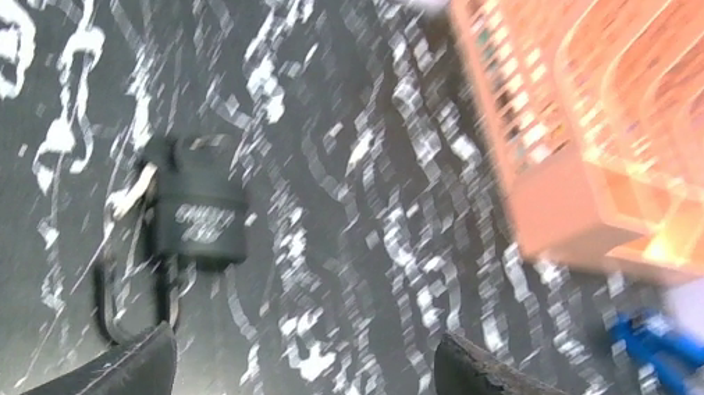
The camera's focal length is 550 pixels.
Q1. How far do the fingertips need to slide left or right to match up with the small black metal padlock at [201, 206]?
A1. left 5.8cm

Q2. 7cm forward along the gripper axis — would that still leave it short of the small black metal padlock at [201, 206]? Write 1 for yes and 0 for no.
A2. 1

